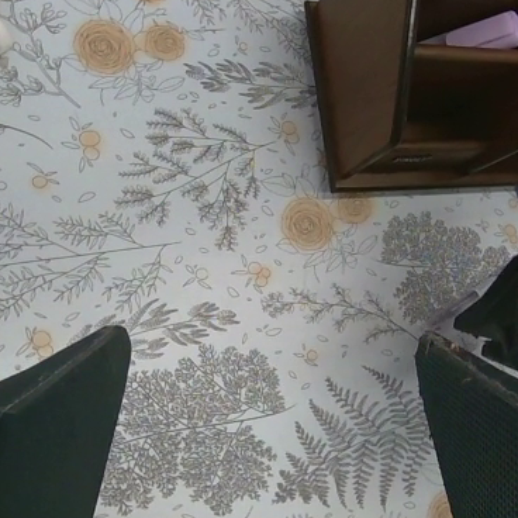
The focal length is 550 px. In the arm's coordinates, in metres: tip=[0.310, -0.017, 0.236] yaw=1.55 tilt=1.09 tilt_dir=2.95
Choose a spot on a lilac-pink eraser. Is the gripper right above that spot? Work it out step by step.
Lilac-pink eraser: pixel (475, 33)
Spot straight below the gripper: (161, 362)
Offset right in the picture ≈ 0.174 m
Offset up in the picture ≈ 0.207 m
Picture right, in the arm's axes = (cos(yaw), sin(yaw)) = (cos(1.55), sin(1.55)) = (0.021, 1.000)
Picture up, in the arm's axes = (-sin(yaw), cos(yaw)) = (-1.000, 0.021)
Move = offset right × picture right + offset up × picture up = 0.174 × (0.021, 1.000) + 0.207 × (-1.000, 0.021) = (-0.203, 0.178) m
Target = tip + move = (0.310, -0.017) + (-0.203, 0.178) = (0.107, 0.161) m
Distance to move = √((-0.203)² + 0.178²) = 0.270 m
Lined up (within 0.02 m)? 0.270 ≥ 0.02, so no
